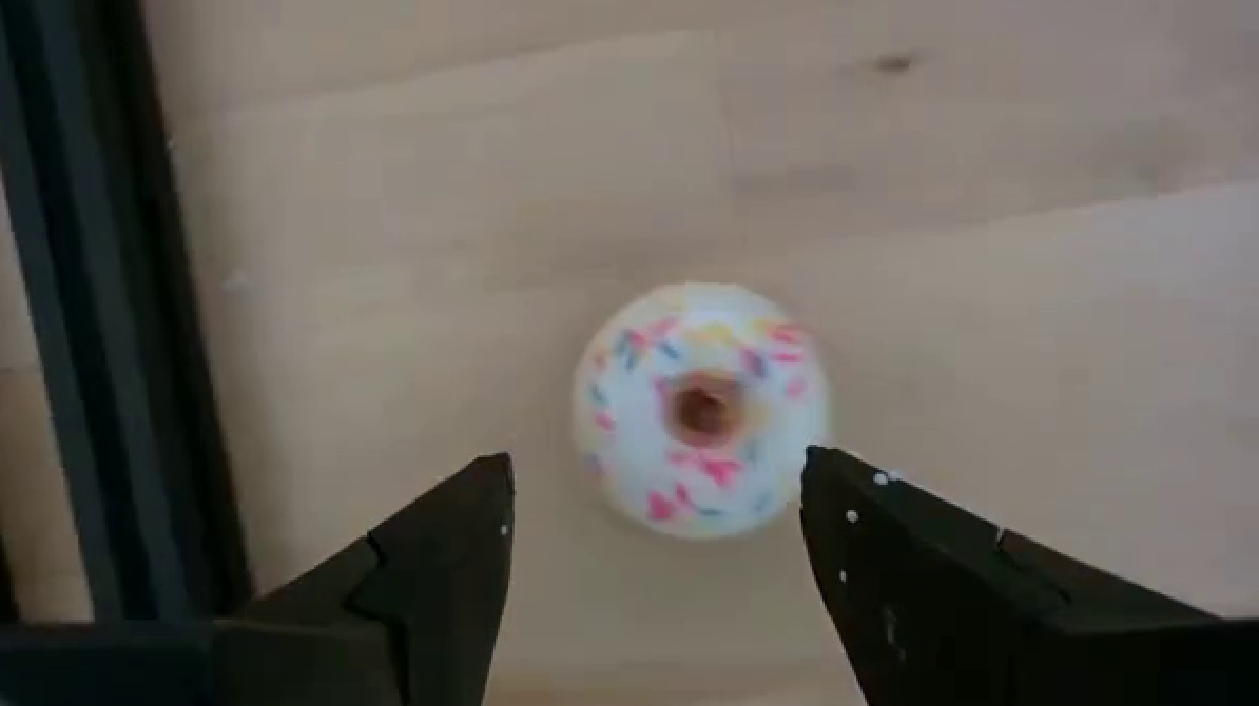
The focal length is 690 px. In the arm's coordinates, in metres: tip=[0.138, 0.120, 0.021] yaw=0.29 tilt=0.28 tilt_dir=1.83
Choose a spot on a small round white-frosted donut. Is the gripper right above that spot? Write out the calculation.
Small round white-frosted donut: at (701, 407)
Spot straight below the gripper: (639, 435)
Gap right in the picture ~ 0.012 m
Gap up in the picture ~ 0.006 m
Picture right, in the arm's axes = (cos(yaw), sin(yaw)) = (cos(0.29), sin(0.29)) = (0.958, 0.286)
Picture up, in the arm's axes = (-sin(yaw), cos(yaw)) = (-0.286, 0.958)
Move = gap right * picture right + gap up * picture up = 0.012 * (0.958, 0.286) + 0.006 * (-0.286, 0.958) = (0.010, 0.009) m
Goal = tip + move = (0.138, 0.120) + (0.010, 0.009) = (0.148, 0.129) m
Length of the move = sqrt(0.010**2 + 0.009**2) = 0.013 m
Lined up (within 0.02 m)? 0.013 < 0.02, so yes
